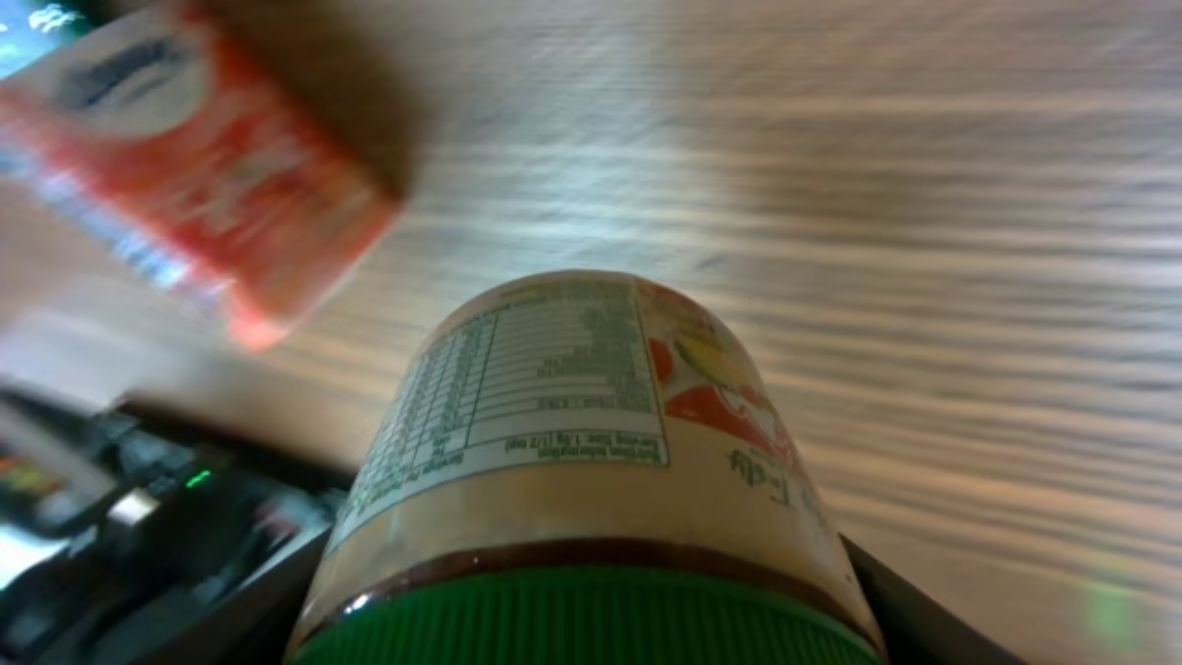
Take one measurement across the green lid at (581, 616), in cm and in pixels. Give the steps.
True size ≈ 4.6 cm
Endpoints: (348, 616), (826, 616)
Size in pixels = 826 - 348 = 478 px
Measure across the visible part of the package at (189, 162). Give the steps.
True size ≈ 5.5 cm
Endpoints: (109, 244), (272, 80)
Size in pixels = sqrt((272 - 109)^2 + (244 - 80)^2) = 231 px
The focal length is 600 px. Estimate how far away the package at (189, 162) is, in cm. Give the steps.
Distance = focal length * true size / size in pixels = 600 * 5.5 / 231 = 14.3 cm
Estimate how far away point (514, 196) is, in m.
0.153
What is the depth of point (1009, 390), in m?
0.135
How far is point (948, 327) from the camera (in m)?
0.130
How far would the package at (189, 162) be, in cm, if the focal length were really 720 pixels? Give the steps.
Distance = focal length * true size / size in pixels = 720 * 5.5 / 231 = 17.1 cm
